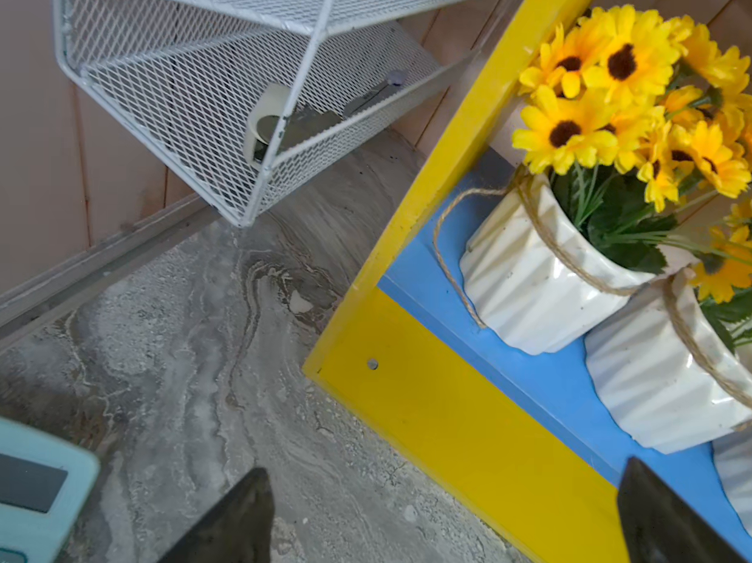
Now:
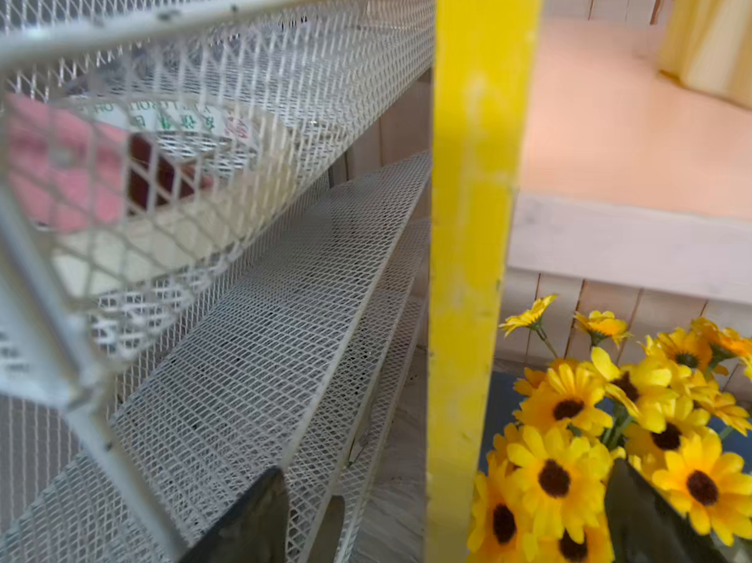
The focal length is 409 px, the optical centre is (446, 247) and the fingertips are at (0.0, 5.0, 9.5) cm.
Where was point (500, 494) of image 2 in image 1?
[582, 48]
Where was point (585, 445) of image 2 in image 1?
[664, 38]
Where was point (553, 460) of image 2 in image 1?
[631, 46]
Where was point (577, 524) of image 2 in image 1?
[624, 102]
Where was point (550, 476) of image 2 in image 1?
[621, 60]
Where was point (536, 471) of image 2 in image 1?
[612, 51]
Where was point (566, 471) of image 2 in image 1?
[636, 61]
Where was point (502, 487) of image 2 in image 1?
[586, 44]
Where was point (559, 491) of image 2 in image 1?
[621, 75]
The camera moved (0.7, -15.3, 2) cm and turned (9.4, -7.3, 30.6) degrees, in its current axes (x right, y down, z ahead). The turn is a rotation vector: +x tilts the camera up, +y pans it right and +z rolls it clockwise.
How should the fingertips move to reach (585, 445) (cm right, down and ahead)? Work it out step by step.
Same point in image 1: (664, 38)
Lens distortion: small
Corrected for the turn = (664, 38) rotated by (-9.4, 7.3, -30.6) degrees = (590, 15)
Parallax in y = 15 - 445 = -430 px
Pixels from centre = 15 - 247 = -232 px
Depth = (focal length × move down - pixels from centre × move ahead) / parallax = (409 × (-15.3) - (-232) × 2) / (-430) = (-6257.7 - (-464)) / (-430) = -5793.7 / (-430) = 13.5 cm
Right of the camera ≈ 4.6 cm
Down from the camera ≈ 6.1 cm
From the fingertips = (right, down, depth) - fingertips = (4.6, 6.1, 13.5) - (0.0, 5.0, 9.5) = (4.6, 1.1, 4.0) cm
If I closed now, would that point be between the fingertips? no
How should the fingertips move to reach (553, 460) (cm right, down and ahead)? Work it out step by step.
Same point in image 1: (631, 46)
Lens distortion: small
Corrected for the turn = (631, 46) rotated by (-9.4, 7.3, -30.6) degrees = (567, 39)
Parallax in y = 39 - 460 = -421 px
Pixels from centre = 39 - 247 = -208 px
Depth = (focal length × move down - pixels from centre × move ahead) / parallax = (409 × (-15.3) - (-208) × 2) / (-421) = (-6257.7 - (-416)) / (-421) = -5841.7 / (-421) = 13.9 cm
Right of the camera ≈ 3.6 cm
Down from the camera ≈ 6.8 cm
From the fingertips = (right, down, depth) - fingertips = (3.6, 6.8, 13.9) - (0.0, 5.0, 9.5) = (3.6, 1.8, 4.4) cm
If I closed now, would that point be between the fingertips? no
